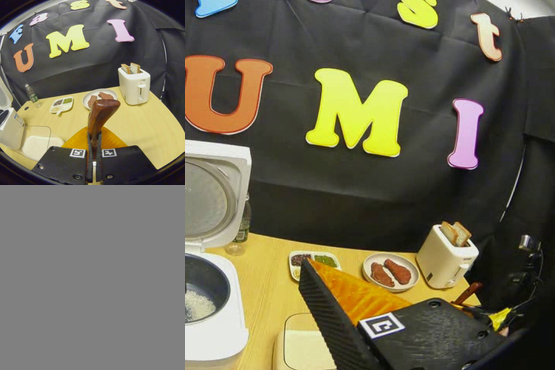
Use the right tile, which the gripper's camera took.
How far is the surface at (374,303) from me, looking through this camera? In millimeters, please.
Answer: Looks like 108 mm.
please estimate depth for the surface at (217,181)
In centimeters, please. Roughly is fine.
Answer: That's 32 cm.
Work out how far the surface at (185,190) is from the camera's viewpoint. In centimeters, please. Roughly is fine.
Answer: Somewhere near 30 cm.
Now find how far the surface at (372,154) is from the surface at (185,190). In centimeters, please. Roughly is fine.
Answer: My estimate is 63 cm.
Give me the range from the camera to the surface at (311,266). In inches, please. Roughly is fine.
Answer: 6 in.
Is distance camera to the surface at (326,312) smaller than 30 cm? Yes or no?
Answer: yes
